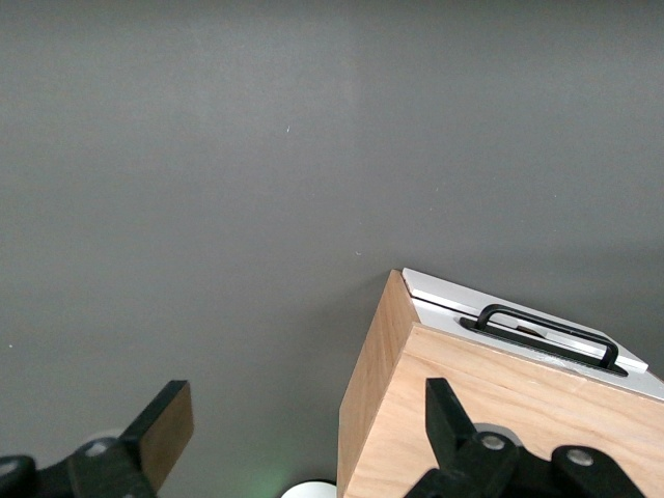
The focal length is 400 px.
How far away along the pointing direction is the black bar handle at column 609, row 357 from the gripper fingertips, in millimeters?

Looks like 284mm.

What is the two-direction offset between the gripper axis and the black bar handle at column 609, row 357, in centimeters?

Move 32.2cm right and 8.1cm down.

